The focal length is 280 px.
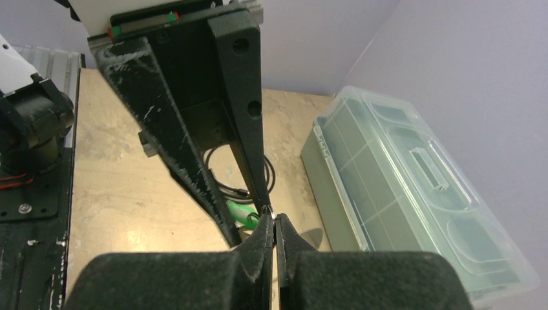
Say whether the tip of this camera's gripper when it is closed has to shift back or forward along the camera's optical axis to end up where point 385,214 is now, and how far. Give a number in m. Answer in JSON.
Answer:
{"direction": "forward", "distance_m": 0.281}

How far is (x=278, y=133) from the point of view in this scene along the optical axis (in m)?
0.71

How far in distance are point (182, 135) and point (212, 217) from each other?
4.8 centimetres

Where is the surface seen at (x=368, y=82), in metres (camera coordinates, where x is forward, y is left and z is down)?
(0.865, -0.277, -0.236)

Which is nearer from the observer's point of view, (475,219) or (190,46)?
(190,46)

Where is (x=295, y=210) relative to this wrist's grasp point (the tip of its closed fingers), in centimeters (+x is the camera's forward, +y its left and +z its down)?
(42.6, -3.4, 8.1)

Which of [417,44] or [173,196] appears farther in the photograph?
[417,44]

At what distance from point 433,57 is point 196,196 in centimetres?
74.5

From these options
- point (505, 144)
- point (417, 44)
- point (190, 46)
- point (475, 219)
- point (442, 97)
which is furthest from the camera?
point (417, 44)

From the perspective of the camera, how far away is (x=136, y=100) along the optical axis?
11.9 centimetres

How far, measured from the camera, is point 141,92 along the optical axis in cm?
11.8

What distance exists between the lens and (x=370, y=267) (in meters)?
0.03

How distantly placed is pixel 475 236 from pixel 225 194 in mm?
406

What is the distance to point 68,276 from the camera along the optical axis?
0.36m

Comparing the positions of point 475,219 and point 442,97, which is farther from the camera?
point 442,97

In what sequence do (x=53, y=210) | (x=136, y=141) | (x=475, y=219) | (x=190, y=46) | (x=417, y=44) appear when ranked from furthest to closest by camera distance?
1. (x=417, y=44)
2. (x=136, y=141)
3. (x=475, y=219)
4. (x=53, y=210)
5. (x=190, y=46)

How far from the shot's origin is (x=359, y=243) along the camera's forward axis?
0.44 meters

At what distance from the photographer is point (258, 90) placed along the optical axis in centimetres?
14.1

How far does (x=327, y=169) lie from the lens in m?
0.55

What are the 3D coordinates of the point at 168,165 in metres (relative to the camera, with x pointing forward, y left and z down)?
(0.139, 0.055, 0.003)

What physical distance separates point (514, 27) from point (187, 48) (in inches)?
27.59

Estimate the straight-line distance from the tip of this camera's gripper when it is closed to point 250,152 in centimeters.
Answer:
3.2

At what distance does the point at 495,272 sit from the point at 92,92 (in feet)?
2.44

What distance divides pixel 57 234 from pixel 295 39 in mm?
664

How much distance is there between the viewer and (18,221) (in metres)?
0.37

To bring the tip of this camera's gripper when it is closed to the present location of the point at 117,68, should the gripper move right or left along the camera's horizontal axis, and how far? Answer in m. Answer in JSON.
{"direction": "left", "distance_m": 0.061}

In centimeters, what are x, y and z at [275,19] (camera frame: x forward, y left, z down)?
(69.0, 0.9, -34.3)
